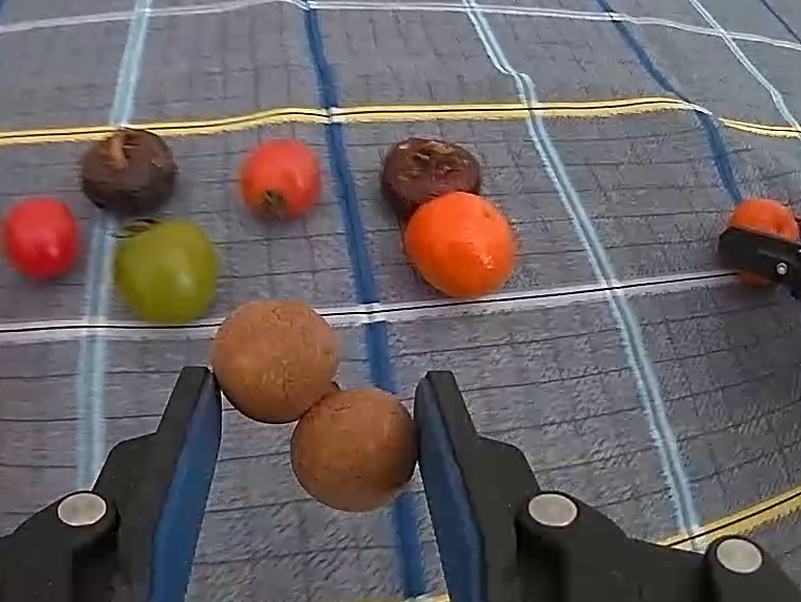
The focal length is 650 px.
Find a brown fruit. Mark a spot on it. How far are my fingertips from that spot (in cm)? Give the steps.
Where the fingertips would meet: pixel (317, 391), depth ≈ 13.1 cm
Brown fruit: pixel (273, 360), depth ≈ 11.3 cm
Ahead = object depth − fingertip depth = 11.3 − 13.1 = -1.8 cm
Right of the fingertips ≈ -0.8 cm
Down from the fingertips ≈ -1.0 cm
Total distance = √(ahead² + right² + down²) = √((-1.8)² + (-0.8)² + (-1.0)²) = 2.2 cm
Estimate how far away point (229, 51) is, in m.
0.343
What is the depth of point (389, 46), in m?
0.352
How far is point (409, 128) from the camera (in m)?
0.308
